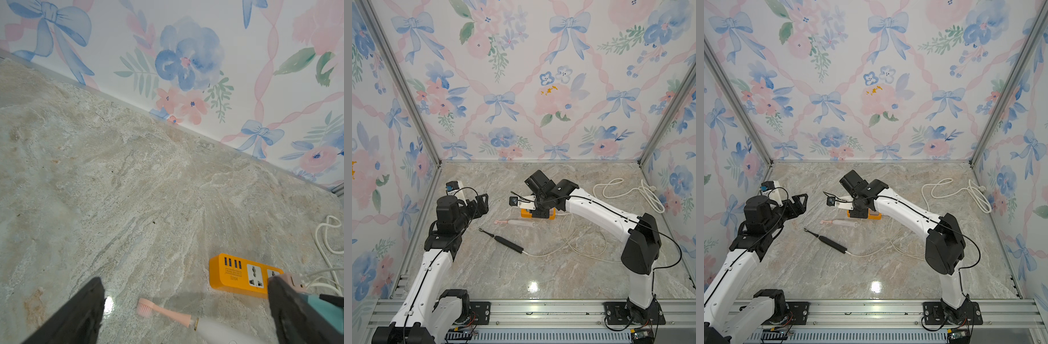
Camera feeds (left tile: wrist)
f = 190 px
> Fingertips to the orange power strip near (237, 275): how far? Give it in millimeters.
Approx. 277 millimeters
